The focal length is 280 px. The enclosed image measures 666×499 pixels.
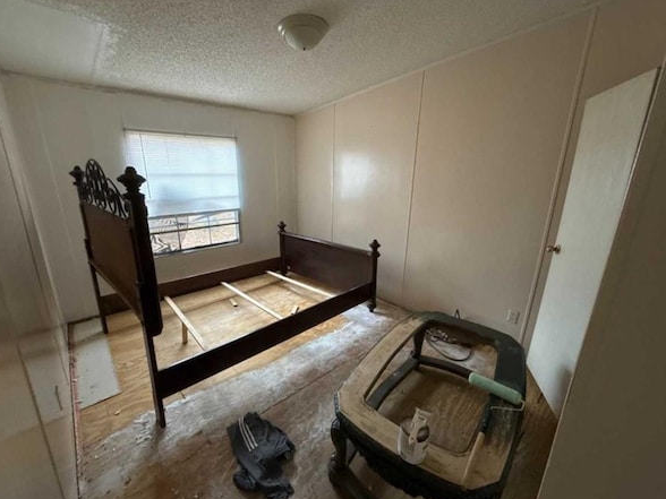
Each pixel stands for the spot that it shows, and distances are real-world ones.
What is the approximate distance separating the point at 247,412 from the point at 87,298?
2311mm

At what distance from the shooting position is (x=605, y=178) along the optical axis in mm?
1476

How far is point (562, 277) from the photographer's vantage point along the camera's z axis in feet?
5.84

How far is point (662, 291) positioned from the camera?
1.53ft

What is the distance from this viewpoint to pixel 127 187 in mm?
1275

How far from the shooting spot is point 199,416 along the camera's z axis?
5.57 feet

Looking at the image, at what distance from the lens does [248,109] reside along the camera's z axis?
3.62 meters

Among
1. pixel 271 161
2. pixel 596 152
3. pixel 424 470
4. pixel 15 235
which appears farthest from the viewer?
pixel 271 161

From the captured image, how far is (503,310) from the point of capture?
2350 mm

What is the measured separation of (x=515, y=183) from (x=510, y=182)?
0.04 m

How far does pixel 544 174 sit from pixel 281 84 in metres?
2.41

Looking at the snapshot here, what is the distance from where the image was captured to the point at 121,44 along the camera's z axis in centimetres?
189

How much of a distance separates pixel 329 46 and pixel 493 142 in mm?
1446

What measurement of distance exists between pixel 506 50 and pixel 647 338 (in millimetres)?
2339

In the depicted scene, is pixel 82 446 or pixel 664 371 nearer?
pixel 664 371

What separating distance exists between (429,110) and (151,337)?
2765 millimetres

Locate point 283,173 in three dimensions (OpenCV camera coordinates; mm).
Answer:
(-747, -1143, 4161)

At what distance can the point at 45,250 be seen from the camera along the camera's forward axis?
2.47 meters

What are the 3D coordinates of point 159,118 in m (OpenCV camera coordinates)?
(-1.90, -1.43, 3.00)

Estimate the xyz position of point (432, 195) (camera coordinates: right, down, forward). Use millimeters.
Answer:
(942, -520, 2654)

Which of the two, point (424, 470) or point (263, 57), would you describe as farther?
point (263, 57)

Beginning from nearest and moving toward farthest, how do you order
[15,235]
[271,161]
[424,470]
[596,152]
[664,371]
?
[664,371], [424,470], [15,235], [596,152], [271,161]

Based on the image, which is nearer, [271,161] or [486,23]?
[486,23]
